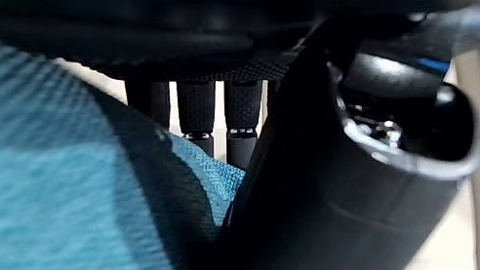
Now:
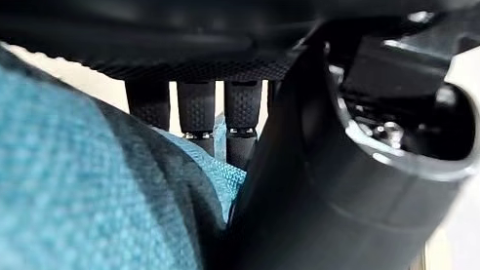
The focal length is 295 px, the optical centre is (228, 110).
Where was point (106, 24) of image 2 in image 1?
on the gripper
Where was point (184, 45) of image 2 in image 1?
on the gripper
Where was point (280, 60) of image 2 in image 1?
on the gripper
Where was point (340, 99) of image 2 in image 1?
on the gripper
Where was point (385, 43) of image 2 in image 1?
moved
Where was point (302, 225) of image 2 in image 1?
on the gripper
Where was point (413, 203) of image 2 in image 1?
on the gripper
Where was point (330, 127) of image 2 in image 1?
on the gripper
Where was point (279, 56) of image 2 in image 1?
on the gripper
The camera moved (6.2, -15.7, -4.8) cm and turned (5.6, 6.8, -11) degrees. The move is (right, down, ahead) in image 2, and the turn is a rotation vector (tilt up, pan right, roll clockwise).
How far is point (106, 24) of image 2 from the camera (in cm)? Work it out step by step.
Same point in image 1: it moves with the camera, so can't triangulate
Depth ≈ 6.3 cm
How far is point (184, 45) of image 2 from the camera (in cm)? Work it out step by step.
Same point in image 1: it moves with the camera, so can't triangulate
Depth ≈ 6.9 cm
